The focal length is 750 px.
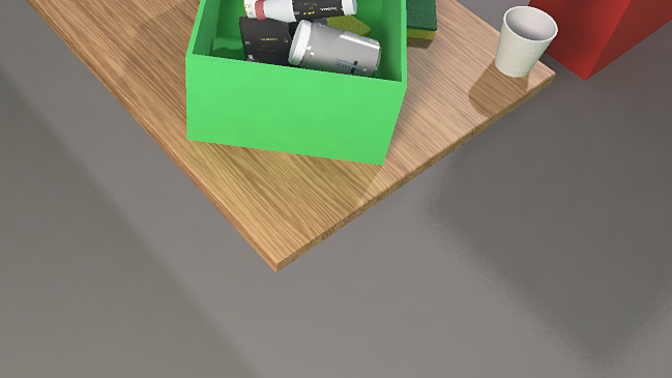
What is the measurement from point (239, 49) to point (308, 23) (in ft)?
0.646

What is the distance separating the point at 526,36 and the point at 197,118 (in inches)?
23.76

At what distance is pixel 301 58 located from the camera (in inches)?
43.01

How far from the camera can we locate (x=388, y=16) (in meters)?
1.244

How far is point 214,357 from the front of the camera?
1.605 m

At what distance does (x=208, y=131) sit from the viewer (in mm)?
1099

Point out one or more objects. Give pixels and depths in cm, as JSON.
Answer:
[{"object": "bottle", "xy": [309, 3], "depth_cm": 109.0}, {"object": "jar", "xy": [333, 50], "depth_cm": 108.7}, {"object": "cup", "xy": [519, 50], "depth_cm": 124.5}, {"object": "sponge", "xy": [420, 13], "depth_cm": 133.1}]

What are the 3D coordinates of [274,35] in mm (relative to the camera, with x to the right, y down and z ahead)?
(-101, -252, 1215)

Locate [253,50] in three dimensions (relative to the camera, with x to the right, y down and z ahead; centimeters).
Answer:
(-13.4, -22.4, 119.0)

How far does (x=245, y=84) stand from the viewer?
3.341ft

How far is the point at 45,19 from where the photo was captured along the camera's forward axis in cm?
126.0

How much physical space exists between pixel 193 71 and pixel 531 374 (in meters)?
1.093

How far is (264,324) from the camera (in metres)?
1.670

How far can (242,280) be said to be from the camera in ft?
5.672
